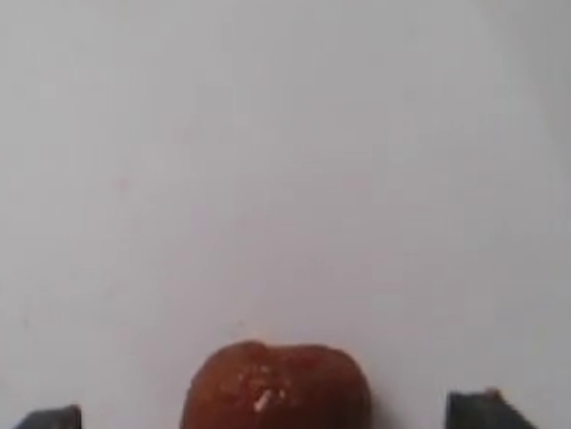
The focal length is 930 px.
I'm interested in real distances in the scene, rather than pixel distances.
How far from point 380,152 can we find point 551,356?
0.041 m

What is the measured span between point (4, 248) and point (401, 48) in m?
0.069

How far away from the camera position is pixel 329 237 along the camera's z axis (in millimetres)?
144

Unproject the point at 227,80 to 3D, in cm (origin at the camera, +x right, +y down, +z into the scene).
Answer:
(-0.9, -2.0, 14.0)

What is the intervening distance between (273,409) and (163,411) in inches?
1.06

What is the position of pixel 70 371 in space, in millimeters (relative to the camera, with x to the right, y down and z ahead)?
(-35, 26, 150)

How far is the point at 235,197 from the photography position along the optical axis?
0.143m

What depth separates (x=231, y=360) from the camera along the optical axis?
0.452 ft

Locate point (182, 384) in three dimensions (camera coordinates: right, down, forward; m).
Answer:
(-0.017, 0.028, 0.150)

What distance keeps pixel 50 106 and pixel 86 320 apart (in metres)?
0.034

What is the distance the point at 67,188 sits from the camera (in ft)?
0.473

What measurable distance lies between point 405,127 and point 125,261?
48mm

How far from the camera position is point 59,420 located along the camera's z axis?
110mm

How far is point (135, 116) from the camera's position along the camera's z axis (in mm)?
141

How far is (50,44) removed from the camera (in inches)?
5.51

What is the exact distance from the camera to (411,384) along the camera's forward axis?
14.8 cm

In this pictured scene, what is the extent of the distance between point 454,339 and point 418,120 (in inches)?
1.36

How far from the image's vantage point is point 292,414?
13.2 cm
